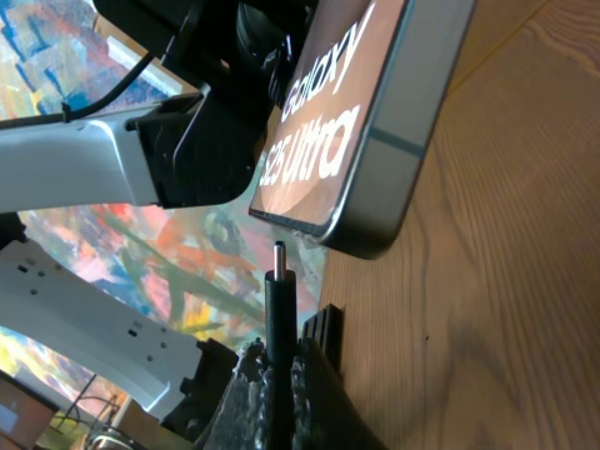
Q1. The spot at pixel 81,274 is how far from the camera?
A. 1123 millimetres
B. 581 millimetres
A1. A

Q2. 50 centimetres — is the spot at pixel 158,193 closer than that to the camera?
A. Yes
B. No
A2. A

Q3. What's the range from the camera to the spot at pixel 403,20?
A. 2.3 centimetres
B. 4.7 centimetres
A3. B

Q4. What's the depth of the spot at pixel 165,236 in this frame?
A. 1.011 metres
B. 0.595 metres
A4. A

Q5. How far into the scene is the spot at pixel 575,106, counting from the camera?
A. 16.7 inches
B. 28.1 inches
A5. A

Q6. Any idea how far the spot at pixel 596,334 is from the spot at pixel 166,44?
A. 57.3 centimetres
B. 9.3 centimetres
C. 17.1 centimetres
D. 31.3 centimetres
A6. D

